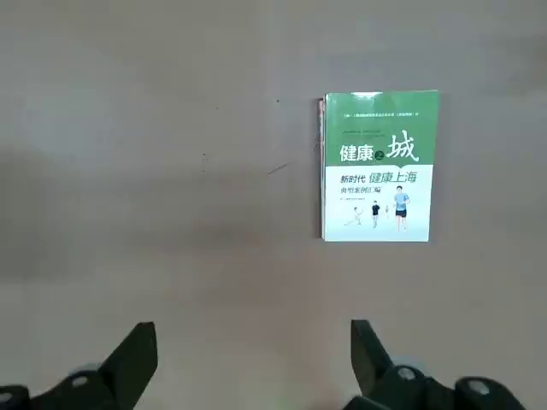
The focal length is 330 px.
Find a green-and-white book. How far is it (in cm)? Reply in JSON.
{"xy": [379, 167], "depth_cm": 52.8}
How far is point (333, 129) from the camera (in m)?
0.517
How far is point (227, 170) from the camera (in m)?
0.579
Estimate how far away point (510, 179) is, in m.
0.567
